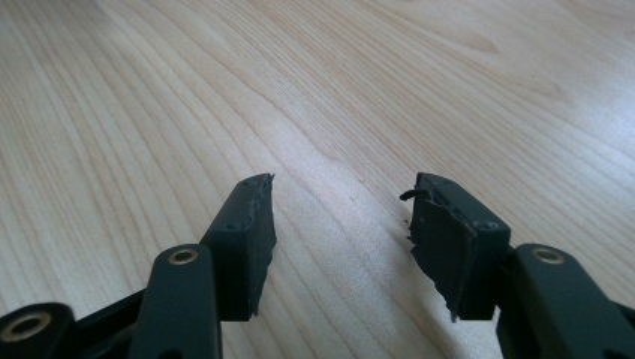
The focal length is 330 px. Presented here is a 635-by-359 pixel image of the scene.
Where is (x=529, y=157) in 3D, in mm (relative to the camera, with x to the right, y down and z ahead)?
(81, -8, 124)

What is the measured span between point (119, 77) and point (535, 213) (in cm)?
18.2

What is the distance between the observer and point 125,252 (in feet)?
0.368

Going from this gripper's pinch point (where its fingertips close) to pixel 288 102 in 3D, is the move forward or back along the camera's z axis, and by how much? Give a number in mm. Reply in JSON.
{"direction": "forward", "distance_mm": 27}

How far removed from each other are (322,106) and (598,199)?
0.107 m

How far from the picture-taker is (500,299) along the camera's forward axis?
0.068 metres

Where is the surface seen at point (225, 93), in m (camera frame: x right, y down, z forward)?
(-0.040, -0.038, 0.142)

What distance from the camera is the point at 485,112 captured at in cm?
13.4

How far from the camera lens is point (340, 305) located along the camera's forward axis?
102 mm

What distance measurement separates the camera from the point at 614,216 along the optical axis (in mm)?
113

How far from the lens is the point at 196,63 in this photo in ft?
0.496

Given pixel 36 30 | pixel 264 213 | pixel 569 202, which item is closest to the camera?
pixel 264 213

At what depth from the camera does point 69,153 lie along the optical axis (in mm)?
131

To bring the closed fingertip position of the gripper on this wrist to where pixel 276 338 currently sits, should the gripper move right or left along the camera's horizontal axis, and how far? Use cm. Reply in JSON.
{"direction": "left", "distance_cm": 2.1}

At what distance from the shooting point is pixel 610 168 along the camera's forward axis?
12.1 cm

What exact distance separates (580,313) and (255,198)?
0.215 feet

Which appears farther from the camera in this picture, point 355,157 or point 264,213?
point 355,157

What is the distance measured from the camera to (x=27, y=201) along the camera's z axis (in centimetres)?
12.2

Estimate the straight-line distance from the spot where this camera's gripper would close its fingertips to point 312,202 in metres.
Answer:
0.012

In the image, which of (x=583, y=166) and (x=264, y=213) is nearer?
(x=264, y=213)

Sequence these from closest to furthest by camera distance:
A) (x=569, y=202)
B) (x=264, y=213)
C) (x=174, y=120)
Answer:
(x=264, y=213)
(x=569, y=202)
(x=174, y=120)

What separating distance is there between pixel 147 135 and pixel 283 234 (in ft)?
0.237

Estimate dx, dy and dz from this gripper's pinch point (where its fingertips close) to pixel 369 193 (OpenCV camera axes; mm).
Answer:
(10, -1, 7)

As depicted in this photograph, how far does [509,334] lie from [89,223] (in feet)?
0.436

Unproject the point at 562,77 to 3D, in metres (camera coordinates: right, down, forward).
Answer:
(0.107, -0.045, 0.141)

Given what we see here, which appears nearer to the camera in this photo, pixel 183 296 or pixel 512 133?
pixel 183 296

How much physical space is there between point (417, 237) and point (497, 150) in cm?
5.4
